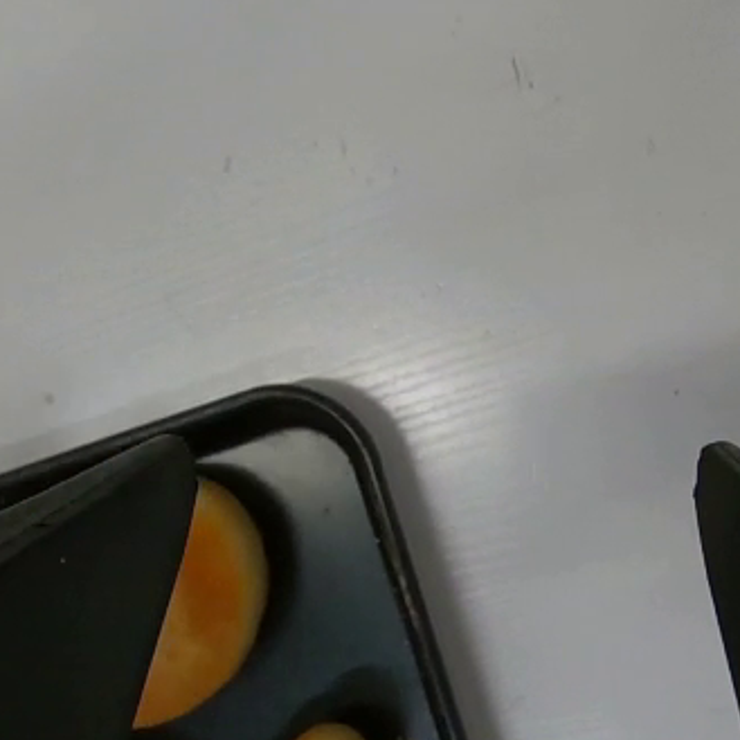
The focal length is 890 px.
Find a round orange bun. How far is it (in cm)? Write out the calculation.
Pixel: (221, 585)
Edge pixels: (186, 711), (242, 507)
Span in pixels = sqrt((242 - 186)^2 + (711 - 507)^2) = 212 px
Actual span: about 7.4 cm
Depth = focal length * actual span / span in pixels = 890 * 7.4 / 212 = 31.1 cm
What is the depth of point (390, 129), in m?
0.329
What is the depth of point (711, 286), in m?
0.309
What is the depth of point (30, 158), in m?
0.354
